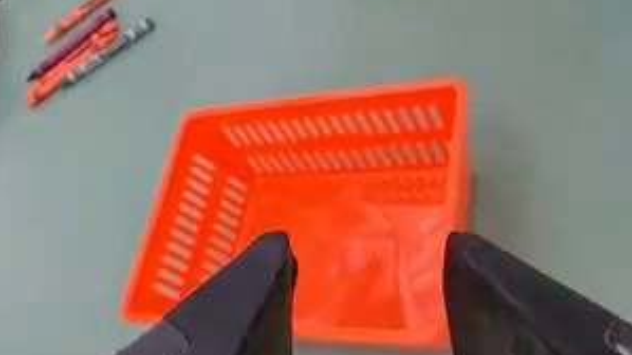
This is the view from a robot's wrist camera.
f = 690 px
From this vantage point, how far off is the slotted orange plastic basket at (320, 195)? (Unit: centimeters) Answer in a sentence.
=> The slotted orange plastic basket at (320, 195) sits 35.8cm from the camera.
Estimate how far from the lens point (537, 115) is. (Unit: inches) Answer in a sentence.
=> The depth of point (537, 115) is 12.7in.
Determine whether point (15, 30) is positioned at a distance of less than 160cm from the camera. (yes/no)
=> yes
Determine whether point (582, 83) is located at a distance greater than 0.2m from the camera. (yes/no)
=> yes
